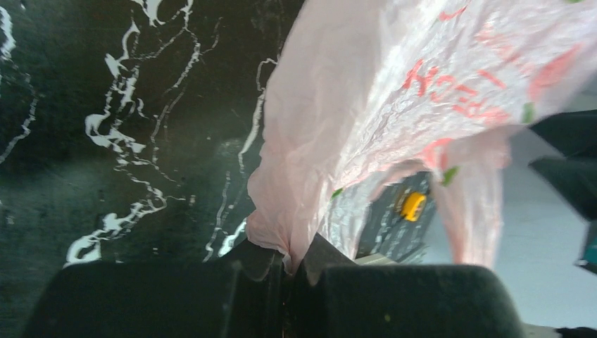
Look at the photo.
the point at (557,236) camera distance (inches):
29
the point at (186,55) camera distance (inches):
6
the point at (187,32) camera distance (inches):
6
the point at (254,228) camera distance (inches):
4
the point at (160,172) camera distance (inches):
7
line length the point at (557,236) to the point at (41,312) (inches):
40
